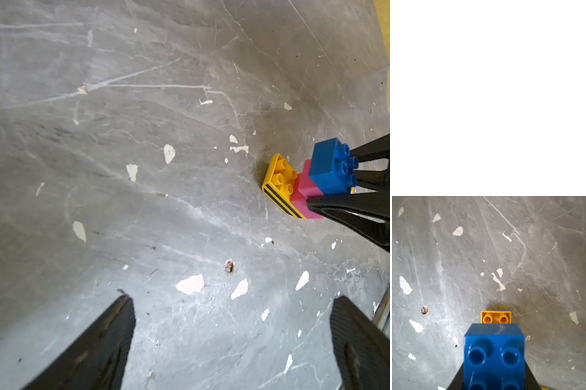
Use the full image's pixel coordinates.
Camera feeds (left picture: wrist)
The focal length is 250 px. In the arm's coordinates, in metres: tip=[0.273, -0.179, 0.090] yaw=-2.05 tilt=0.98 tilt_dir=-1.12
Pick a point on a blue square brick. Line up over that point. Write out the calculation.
Blue square brick: pixel (330, 166)
Where the gripper would land: (145, 283)
Error right in the image: about 0.109 m
Error up in the image: about 0.076 m
Image right, in the arm's axes = (cos(yaw), sin(yaw)) = (cos(-2.05), sin(-2.05)) = (-0.461, -0.887)
Image up, in the arm's axes = (-sin(yaw), cos(yaw)) = (0.887, -0.461)
Move = error right * image right + error up * image up = 0.109 * (-0.461, -0.887) + 0.076 * (0.887, -0.461) = (0.017, -0.132) m
Goal = tip + move = (0.273, -0.179) + (0.017, -0.132) = (0.290, -0.311) m
Distance to move = sqrt(0.017^2 + (-0.132)^2) = 0.133 m
Lined up already (within 0.02 m)? 0.133 >= 0.02, so no
